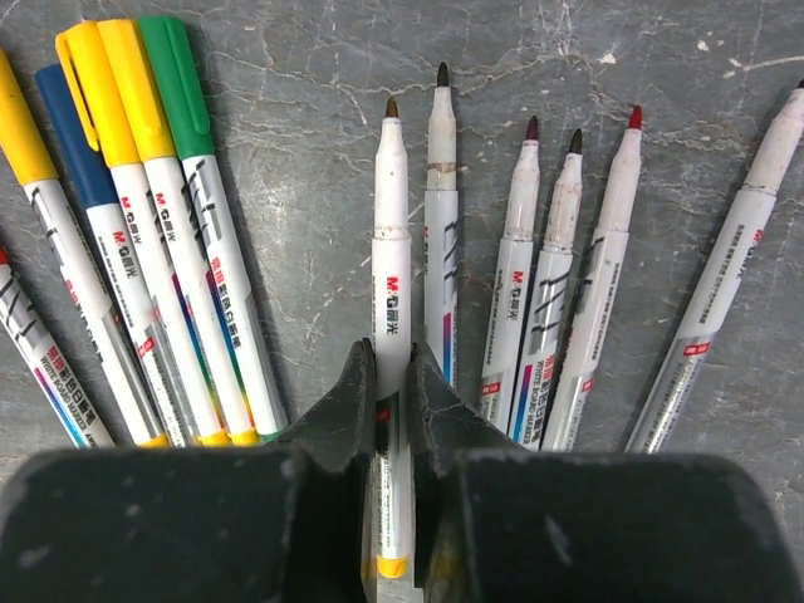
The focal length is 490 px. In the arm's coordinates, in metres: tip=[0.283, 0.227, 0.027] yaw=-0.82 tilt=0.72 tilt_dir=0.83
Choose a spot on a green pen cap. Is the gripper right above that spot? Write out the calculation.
Green pen cap: at (166, 38)
Going straight down, the gripper lands at: (399, 345)
Error right in the image ≈ -0.066 m
Error up in the image ≈ 0.093 m
Image right, in the arm's axes = (cos(yaw), sin(yaw)) = (cos(-0.82), sin(-0.82)) = (0.682, -0.731)
Image up, in the arm's axes = (-sin(yaw), cos(yaw)) = (0.731, 0.682)
Move = error right · image right + error up · image up = -0.066 · (0.682, -0.731) + 0.093 · (0.731, 0.682) = (0.023, 0.112) m
New position = tip + move = (0.283, 0.227) + (0.023, 0.112) = (0.306, 0.339) m
Distance to move = √(0.023² + 0.112²) = 0.114 m
Lined up (within 0.02 m)? 0.114 ≥ 0.02, so no
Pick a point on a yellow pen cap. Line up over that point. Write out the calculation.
Yellow pen cap: at (20, 141)
Going straight down, the gripper lands at: (399, 345)
Error right in the image ≈ -0.116 m
Error up in the image ≈ 0.066 m
Image right, in the arm's axes = (cos(yaw), sin(yaw)) = (cos(-0.82), sin(-0.82)) = (0.682, -0.731)
Image up, in the arm's axes = (-sin(yaw), cos(yaw)) = (0.731, 0.682)
Move = error right · image right + error up · image up = -0.116 · (0.682, -0.731) + 0.066 · (0.731, 0.682) = (-0.031, 0.130) m
New position = tip + move = (0.283, 0.227) + (-0.031, 0.130) = (0.252, 0.357) m
Distance to move = √((-0.031)² + 0.130²) = 0.134 m
Lined up already (within 0.02 m)? 0.134 ≥ 0.02, so no
